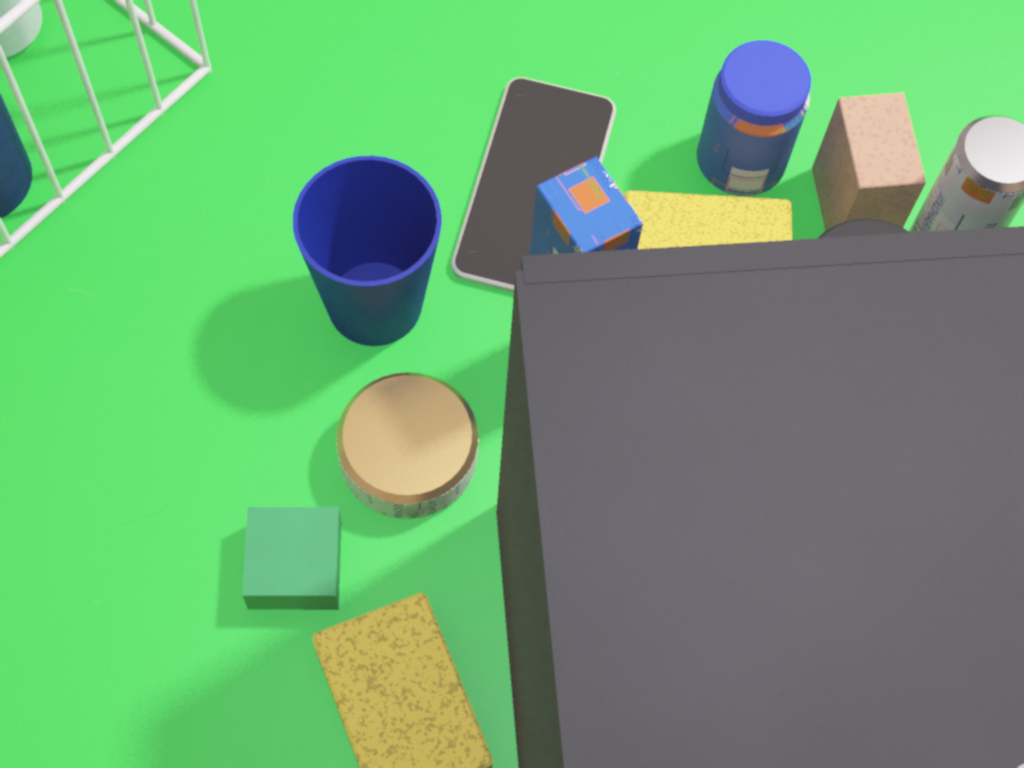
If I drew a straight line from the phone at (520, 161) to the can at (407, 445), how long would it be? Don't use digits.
nine inches

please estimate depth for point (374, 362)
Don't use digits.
forty-one inches

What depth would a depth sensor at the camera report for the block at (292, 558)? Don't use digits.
thirty-eight inches

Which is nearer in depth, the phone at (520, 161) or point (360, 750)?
point (360, 750)

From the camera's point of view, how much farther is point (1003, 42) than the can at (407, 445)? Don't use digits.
seven inches

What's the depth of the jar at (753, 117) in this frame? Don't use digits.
forty inches

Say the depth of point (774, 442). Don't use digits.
twenty-seven inches

